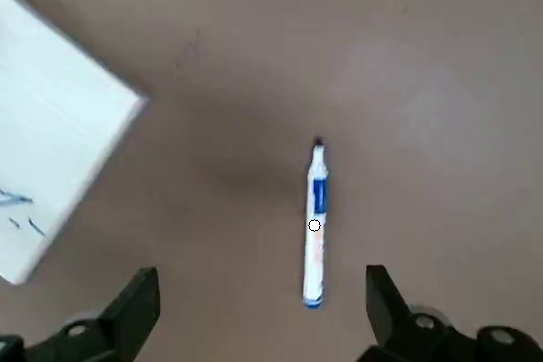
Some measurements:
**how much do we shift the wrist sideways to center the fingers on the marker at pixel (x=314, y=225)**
1.2 inches to the right

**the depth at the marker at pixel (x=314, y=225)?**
10.7 inches

